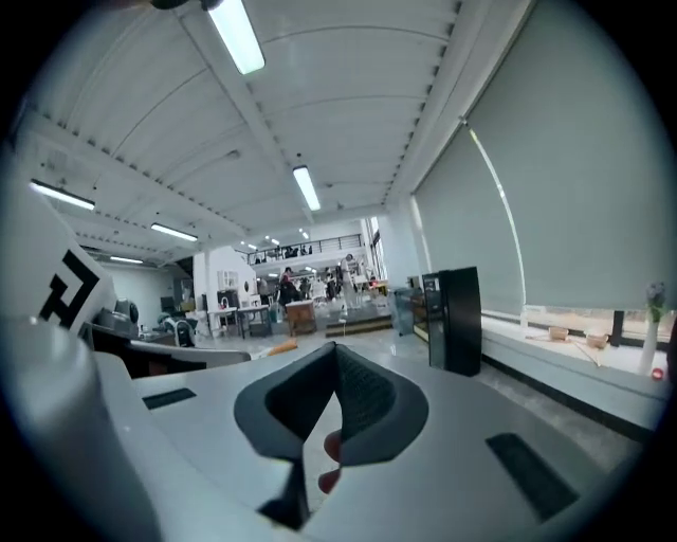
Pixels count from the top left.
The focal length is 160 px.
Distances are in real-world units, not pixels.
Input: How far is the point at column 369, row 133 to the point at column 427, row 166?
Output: Roughly 0.97 m
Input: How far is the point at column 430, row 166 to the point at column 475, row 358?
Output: Roughly 2.43 m
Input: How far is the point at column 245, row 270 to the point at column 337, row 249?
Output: Roughly 3.18 m
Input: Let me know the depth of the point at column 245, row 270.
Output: Roughly 4.94 m
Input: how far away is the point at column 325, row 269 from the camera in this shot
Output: Roughly 5.24 m
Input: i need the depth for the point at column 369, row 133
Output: Roughly 1.65 m
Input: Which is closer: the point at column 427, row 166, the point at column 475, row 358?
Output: The point at column 475, row 358
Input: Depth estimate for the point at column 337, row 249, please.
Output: Roughly 5.12 m
